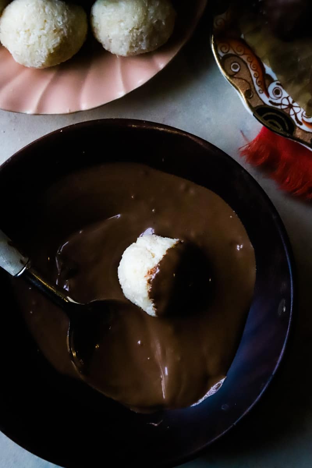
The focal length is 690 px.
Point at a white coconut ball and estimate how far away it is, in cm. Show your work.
Pixel: (142, 268)
Endpoints: (133, 302), (152, 234)
Span in the image = sqrt((152 - 133)**2 + (302 - 234)**2) = 71 px
True span ~ 3.4 cm
Depth = focal length * true span / span in the image = 690 * 3.4 / 71 = 33.0 cm
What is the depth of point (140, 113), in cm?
36.9
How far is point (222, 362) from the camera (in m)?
0.334
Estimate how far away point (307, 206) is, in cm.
36.0
